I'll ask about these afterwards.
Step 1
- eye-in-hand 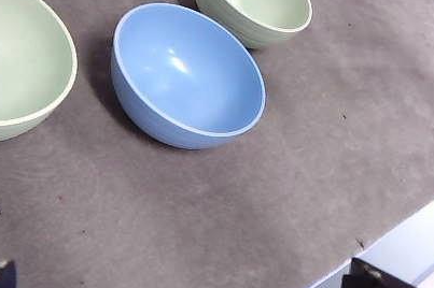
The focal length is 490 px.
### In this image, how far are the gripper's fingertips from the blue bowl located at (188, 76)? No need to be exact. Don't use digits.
three hundred fifty-four millimetres

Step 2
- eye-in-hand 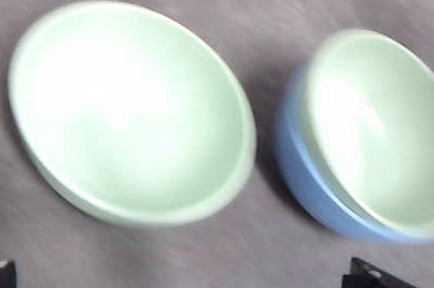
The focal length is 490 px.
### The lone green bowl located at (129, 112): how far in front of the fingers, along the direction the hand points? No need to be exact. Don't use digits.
two hundred ten millimetres

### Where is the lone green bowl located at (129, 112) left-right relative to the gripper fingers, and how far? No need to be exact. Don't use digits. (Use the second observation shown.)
left by thirty-five millimetres

